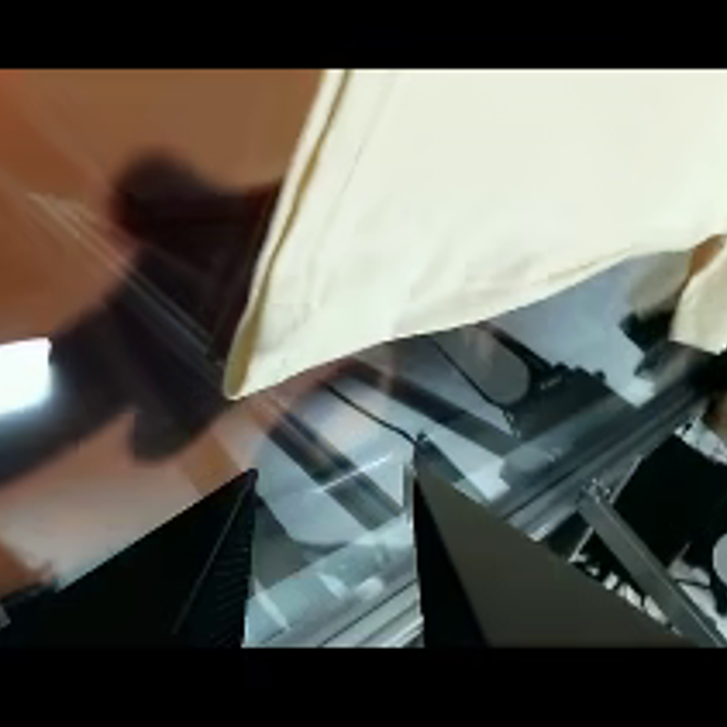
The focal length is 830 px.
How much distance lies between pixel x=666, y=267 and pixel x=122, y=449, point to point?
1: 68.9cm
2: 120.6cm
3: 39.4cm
3
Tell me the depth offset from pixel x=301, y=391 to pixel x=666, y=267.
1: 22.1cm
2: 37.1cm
1
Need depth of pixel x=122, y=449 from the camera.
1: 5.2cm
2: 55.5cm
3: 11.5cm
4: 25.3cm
4
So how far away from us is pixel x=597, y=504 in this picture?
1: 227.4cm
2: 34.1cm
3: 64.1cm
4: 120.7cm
3
